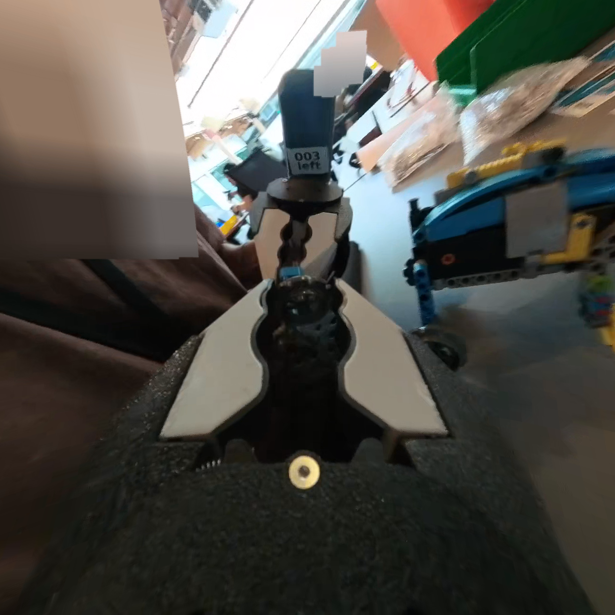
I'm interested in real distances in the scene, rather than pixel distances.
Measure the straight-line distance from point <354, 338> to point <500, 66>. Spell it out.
Five hundred twenty-three millimetres

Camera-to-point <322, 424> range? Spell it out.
Two hundred twenty-five millimetres

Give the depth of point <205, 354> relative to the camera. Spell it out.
Eighty-four millimetres

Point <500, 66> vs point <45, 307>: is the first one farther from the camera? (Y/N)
Y

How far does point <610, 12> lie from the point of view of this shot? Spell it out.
Three hundred thirty-three millimetres

